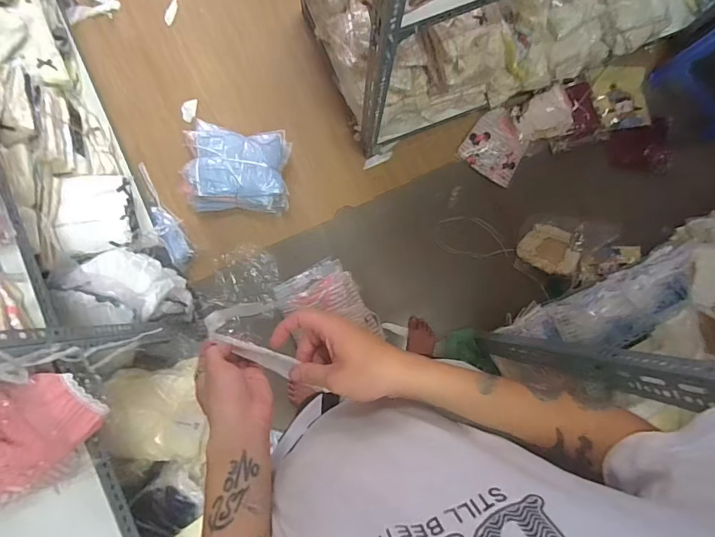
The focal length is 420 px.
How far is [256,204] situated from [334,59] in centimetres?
55.7

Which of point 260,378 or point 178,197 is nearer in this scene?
point 260,378

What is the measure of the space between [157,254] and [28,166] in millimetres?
368

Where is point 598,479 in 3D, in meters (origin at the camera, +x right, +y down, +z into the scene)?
(0.215, 0.187, 0.361)

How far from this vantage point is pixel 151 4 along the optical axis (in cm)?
167.0

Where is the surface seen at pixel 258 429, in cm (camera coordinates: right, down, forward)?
(-9.6, 15.9, 42.2)

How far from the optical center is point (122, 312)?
105.9 cm

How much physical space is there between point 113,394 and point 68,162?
0.691m

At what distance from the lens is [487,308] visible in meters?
1.557

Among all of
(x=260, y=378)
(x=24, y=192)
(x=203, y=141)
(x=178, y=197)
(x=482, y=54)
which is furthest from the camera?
(x=178, y=197)

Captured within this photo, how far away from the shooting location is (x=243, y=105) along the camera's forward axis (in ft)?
5.254

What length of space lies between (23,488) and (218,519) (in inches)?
20.85

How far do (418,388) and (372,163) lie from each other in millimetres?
1252

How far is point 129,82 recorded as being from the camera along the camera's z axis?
1629mm

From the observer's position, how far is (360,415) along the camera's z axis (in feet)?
1.390

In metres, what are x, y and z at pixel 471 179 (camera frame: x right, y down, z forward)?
(0.420, -0.326, 1.509)

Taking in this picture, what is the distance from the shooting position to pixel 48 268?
1082 mm

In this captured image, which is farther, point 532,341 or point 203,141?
point 203,141

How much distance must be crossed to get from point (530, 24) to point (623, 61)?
1.590ft

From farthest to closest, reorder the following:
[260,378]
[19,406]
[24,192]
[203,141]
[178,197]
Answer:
[178,197] → [203,141] → [24,192] → [19,406] → [260,378]

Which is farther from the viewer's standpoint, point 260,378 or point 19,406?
point 19,406

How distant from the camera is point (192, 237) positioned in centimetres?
148.8

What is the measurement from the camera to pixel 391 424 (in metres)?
0.397
